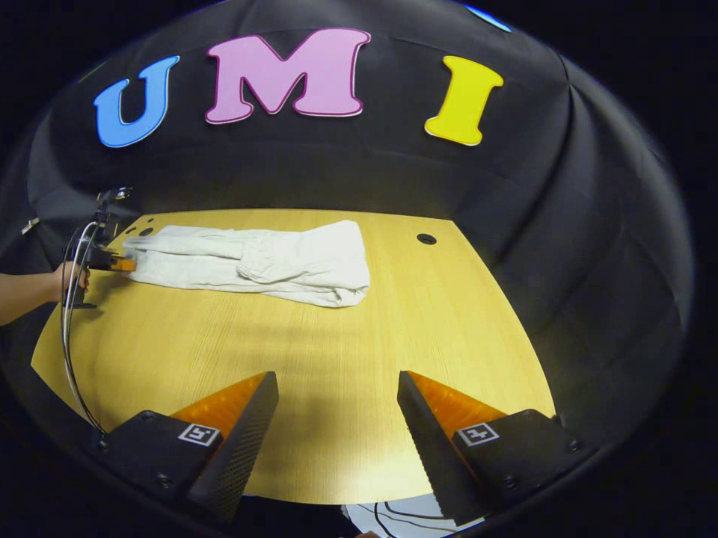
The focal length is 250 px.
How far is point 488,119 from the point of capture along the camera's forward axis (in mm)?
453

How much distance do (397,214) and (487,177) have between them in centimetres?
31.9

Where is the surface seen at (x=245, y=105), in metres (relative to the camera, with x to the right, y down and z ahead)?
(-0.249, -0.436, 0.384)

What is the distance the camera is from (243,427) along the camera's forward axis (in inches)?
2.85

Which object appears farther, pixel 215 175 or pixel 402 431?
pixel 215 175

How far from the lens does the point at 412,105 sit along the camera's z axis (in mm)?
438

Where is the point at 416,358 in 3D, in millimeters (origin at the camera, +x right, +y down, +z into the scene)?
(96, 162, 355)

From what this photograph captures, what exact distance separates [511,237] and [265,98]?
88.4 centimetres

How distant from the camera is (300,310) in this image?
0.41 meters

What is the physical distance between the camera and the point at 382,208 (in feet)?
2.27

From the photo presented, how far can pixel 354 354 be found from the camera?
1.151 ft

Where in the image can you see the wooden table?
[322,359]

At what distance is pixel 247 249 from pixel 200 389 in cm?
34.1

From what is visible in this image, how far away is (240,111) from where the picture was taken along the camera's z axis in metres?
0.39

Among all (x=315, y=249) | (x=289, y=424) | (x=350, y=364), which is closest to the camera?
(x=289, y=424)

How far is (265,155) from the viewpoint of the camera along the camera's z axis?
0.52 metres

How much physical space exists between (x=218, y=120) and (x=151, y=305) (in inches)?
20.08

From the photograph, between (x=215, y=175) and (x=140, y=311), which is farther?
(x=215, y=175)
